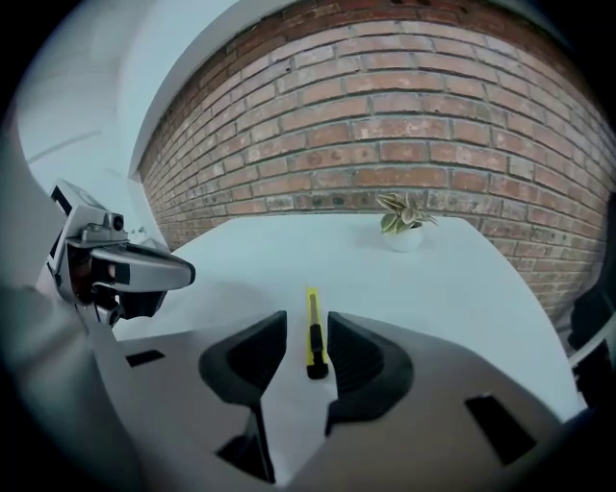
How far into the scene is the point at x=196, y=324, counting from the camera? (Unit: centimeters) 14.4
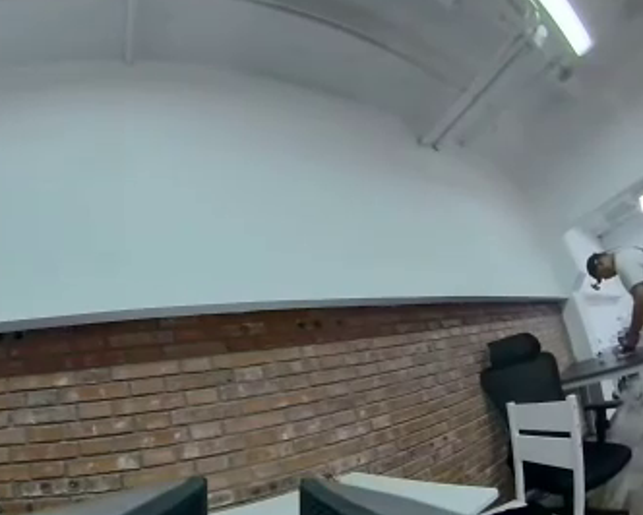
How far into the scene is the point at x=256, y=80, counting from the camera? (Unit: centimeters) 186.9
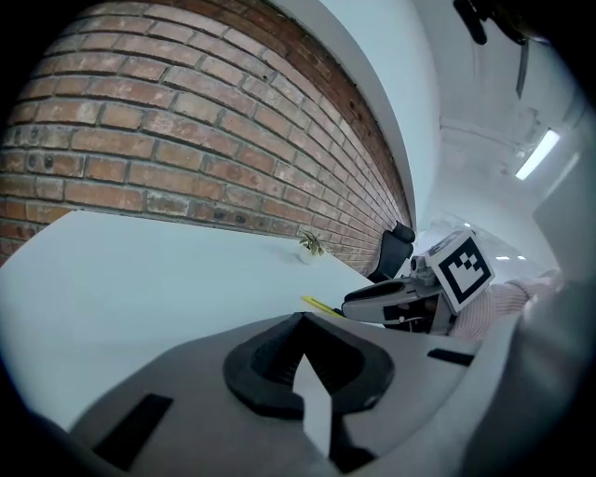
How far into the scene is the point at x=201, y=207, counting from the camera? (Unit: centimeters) 30.9
